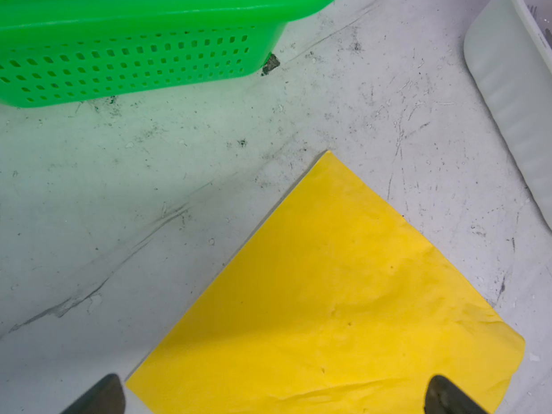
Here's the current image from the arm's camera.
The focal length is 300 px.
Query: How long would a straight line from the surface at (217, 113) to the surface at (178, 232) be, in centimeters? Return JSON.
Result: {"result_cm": 8.8}
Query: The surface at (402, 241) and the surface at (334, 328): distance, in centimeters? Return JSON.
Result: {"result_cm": 8.0}
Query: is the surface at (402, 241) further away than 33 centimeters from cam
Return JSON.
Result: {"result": false}
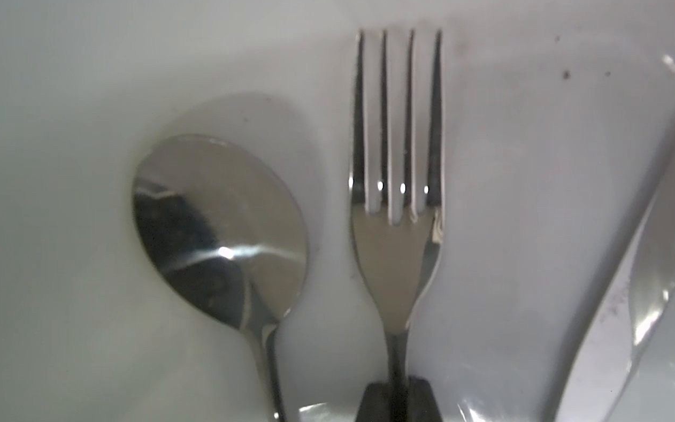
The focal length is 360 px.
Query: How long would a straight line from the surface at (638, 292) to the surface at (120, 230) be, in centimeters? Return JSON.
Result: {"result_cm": 12.7}
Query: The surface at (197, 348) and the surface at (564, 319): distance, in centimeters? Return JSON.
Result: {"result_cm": 9.5}
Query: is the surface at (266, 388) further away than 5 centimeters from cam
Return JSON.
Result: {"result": true}
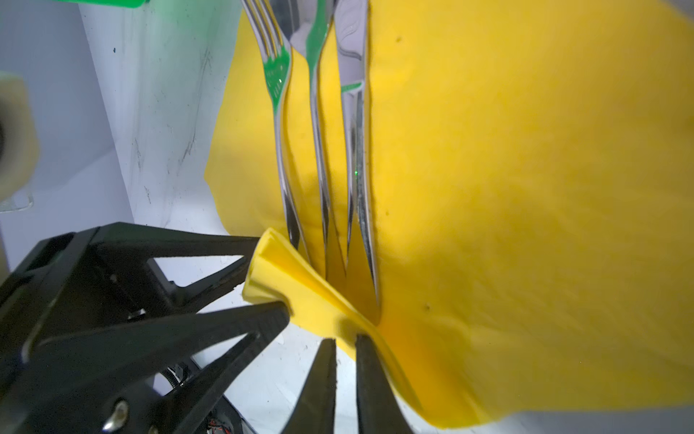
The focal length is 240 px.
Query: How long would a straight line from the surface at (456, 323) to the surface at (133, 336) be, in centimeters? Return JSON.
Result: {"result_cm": 11.0}
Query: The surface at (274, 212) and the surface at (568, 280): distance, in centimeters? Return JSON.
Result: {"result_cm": 12.9}
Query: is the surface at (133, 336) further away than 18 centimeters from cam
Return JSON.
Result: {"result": false}
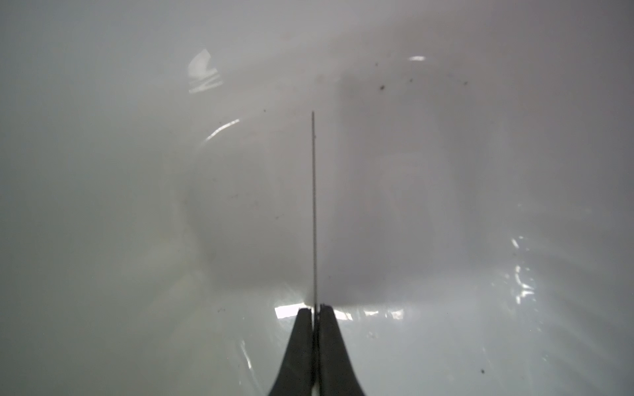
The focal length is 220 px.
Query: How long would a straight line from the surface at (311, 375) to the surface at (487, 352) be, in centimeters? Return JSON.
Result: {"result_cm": 8.0}
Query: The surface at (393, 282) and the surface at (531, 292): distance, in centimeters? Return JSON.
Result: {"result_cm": 5.3}
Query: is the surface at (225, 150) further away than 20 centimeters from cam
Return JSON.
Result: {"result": false}
